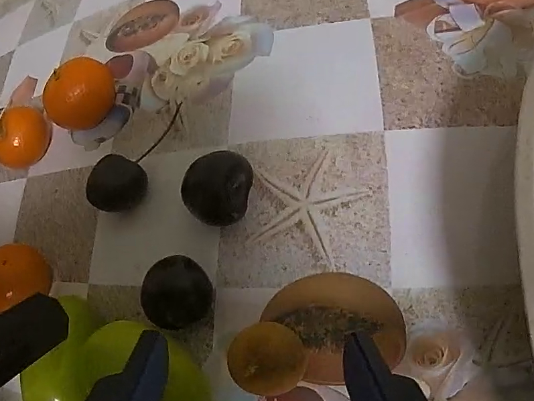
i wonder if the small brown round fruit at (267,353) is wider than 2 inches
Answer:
Nope.
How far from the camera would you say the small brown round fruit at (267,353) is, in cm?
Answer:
In camera coordinates, the small brown round fruit at (267,353) has a depth of 12 centimetres.
